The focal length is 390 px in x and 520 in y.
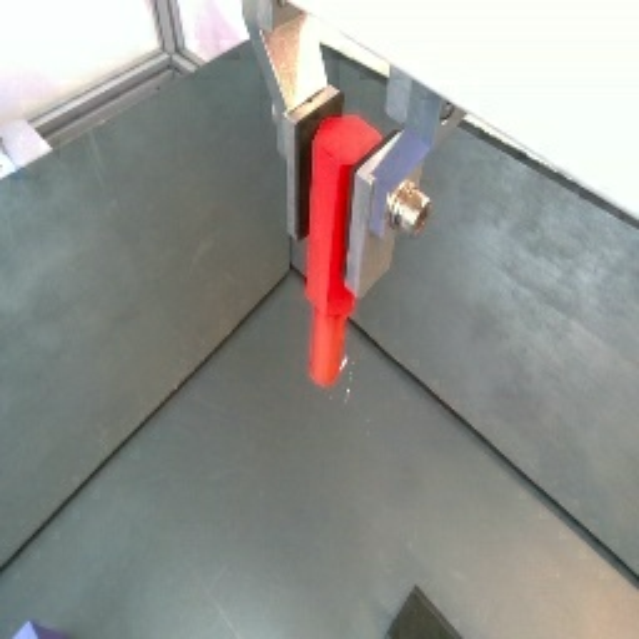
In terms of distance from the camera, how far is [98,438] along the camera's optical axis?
37.8 cm

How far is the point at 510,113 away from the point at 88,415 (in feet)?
1.330

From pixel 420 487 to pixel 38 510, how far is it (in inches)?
13.99

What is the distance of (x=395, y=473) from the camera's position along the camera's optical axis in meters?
0.390

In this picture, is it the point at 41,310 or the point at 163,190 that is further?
the point at 163,190

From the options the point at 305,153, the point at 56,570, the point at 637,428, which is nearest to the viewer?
the point at 305,153

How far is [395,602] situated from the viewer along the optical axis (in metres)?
0.335

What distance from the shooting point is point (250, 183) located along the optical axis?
470 millimetres

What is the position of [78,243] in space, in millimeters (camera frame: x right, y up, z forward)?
(-221, 56, 367)

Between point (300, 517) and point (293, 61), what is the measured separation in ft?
1.034

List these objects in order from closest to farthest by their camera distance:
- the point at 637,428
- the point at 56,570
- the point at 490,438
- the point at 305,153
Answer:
the point at 305,153 → the point at 637,428 → the point at 56,570 → the point at 490,438

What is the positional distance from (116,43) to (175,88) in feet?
1.542

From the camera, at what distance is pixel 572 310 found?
322mm

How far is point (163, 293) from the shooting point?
41.4 cm

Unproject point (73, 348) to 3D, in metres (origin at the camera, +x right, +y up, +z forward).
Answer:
(-0.224, -0.018, 0.365)

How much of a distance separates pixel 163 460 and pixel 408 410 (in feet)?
0.844

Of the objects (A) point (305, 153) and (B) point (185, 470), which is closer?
(A) point (305, 153)

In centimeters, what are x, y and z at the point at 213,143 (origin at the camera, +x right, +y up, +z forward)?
(-11.2, 15.2, 44.3)

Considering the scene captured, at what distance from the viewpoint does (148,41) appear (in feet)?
2.645

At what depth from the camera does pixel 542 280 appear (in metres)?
0.333

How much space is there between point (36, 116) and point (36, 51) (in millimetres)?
79

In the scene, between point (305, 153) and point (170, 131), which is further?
point (170, 131)

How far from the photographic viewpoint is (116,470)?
1.259 ft
